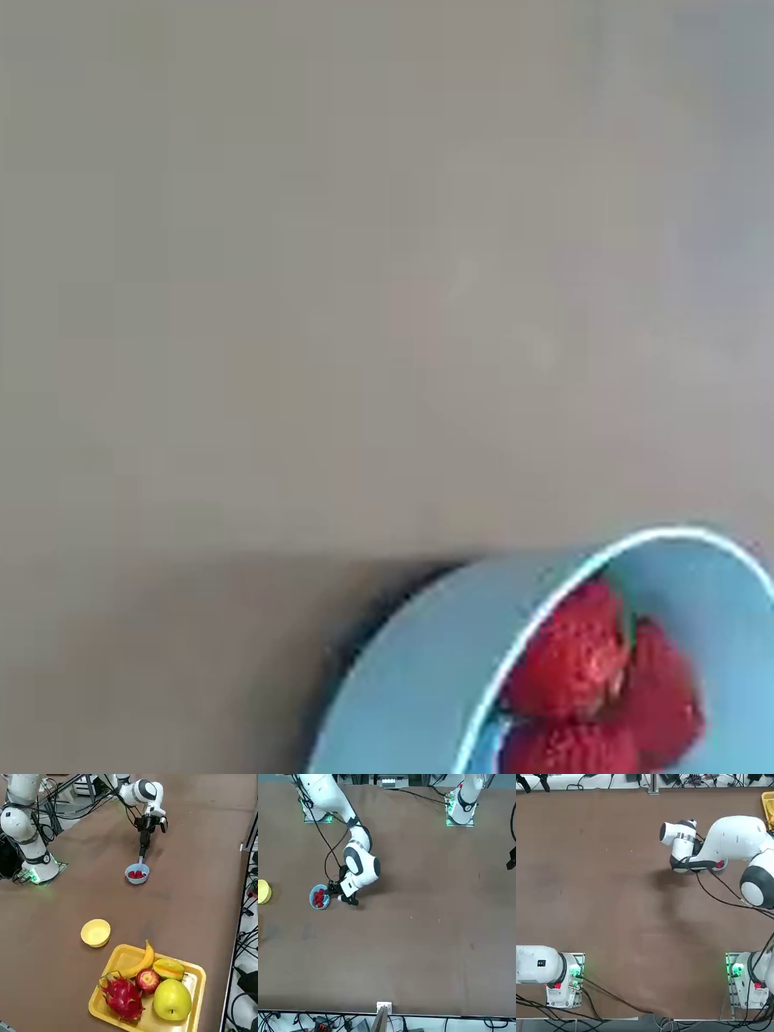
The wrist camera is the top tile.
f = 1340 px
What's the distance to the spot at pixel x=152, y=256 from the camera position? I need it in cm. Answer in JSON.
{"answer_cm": 22.2}
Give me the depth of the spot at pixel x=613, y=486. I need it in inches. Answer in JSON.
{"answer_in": 12.0}
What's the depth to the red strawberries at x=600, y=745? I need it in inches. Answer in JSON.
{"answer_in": 9.8}
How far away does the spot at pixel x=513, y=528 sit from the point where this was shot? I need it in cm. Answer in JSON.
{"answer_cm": 28.2}
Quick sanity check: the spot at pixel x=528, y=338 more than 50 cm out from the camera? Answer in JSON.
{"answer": false}
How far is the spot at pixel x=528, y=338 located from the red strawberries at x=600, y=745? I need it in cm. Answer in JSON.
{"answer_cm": 8.7}
